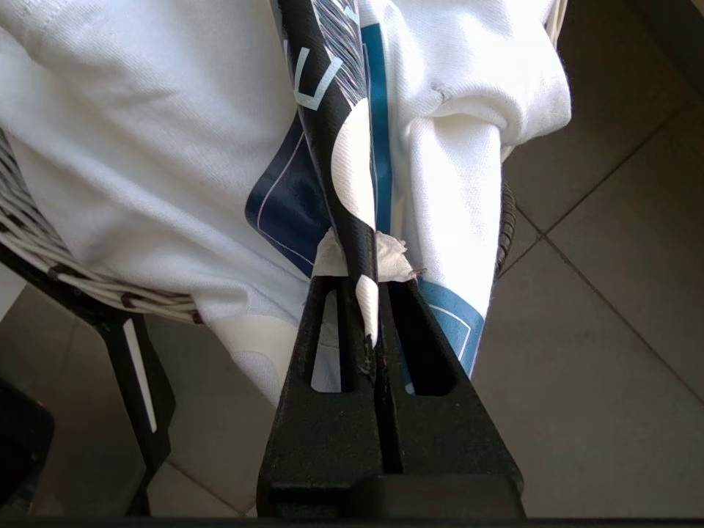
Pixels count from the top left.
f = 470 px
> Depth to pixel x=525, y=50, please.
133mm
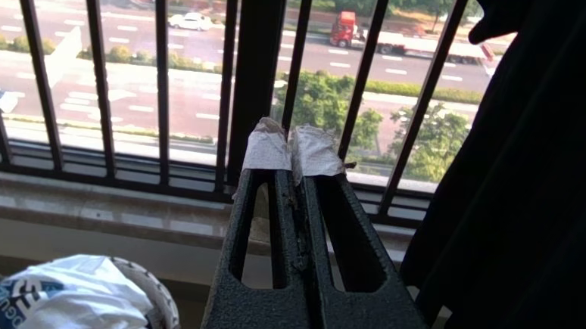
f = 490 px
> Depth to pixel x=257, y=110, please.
1031mm
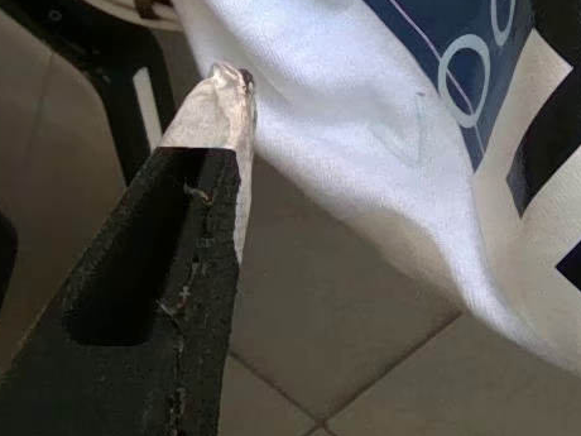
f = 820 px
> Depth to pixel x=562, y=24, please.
111mm
